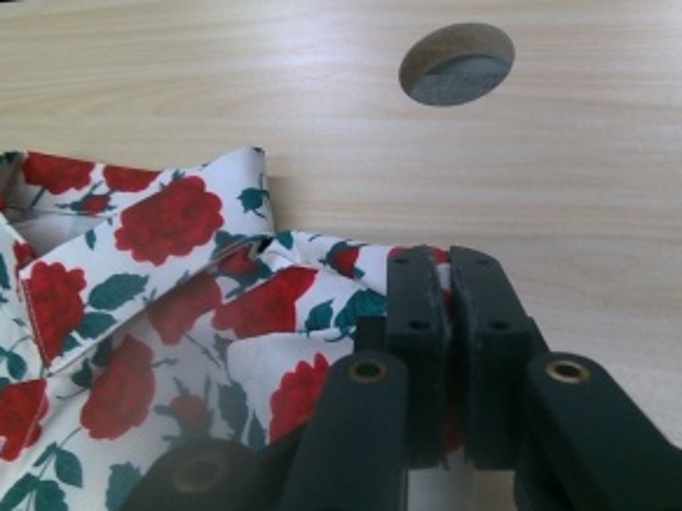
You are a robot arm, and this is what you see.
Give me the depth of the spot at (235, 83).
263 mm
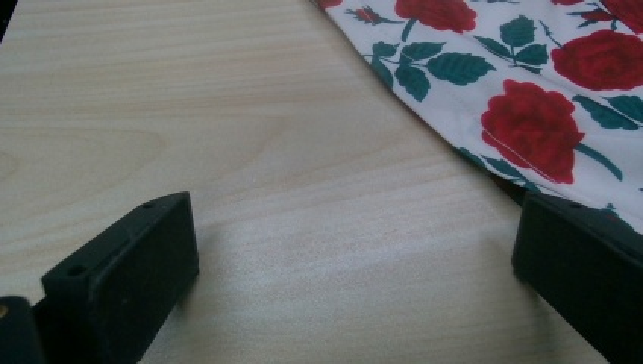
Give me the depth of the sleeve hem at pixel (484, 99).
120 mm
